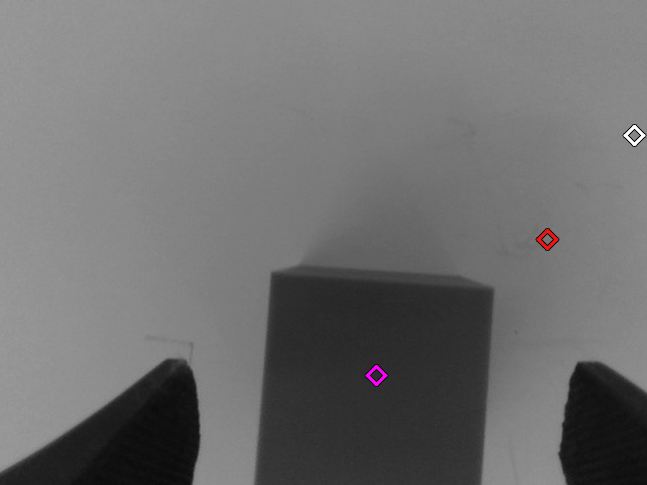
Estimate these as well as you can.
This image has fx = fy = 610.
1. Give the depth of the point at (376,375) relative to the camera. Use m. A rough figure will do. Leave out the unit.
0.13
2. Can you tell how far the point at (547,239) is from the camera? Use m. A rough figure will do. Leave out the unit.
0.18
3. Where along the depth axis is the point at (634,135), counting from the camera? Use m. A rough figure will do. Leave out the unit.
0.18
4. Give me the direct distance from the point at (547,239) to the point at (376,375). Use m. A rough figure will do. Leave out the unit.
0.08
